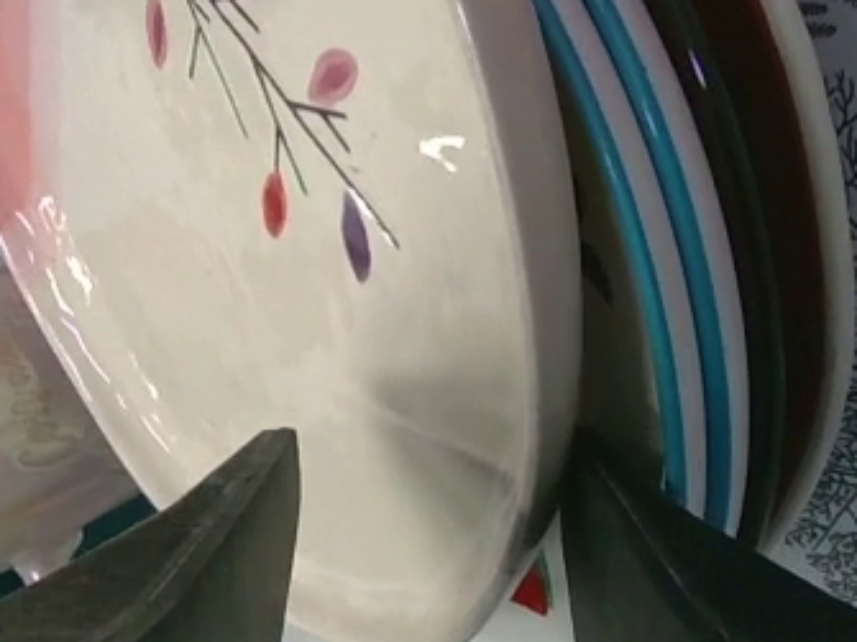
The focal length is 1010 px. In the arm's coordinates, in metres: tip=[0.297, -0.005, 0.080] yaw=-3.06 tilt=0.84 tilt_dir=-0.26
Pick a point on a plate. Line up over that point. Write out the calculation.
Plate: pixel (223, 11)
Going straight down, the gripper lands at: (429, 452)
Gap right in the image ≈ -0.051 m
Gap up in the image ≈ 0.052 m
Image right, in the arm's axes = (cos(yaw), sin(yaw)) = (cos(-3.06), sin(-3.06)) = (-0.997, -0.082)
Image up, in the arm's axes = (-sin(yaw), cos(yaw)) = (0.082, -0.997)
Move = gap right × image right + gap up × image up = -0.051 × (-0.997, -0.082) + 0.052 × (0.082, -0.997) = (0.055, -0.048) m
Target = tip + move = (0.297, -0.005) + (0.055, -0.048) = (0.352, -0.053) m
Distance to move = √(0.055² + (-0.048)²) = 0.073 m
Lined up already (within 0.02 m)? 0.073 ≥ 0.02, so no
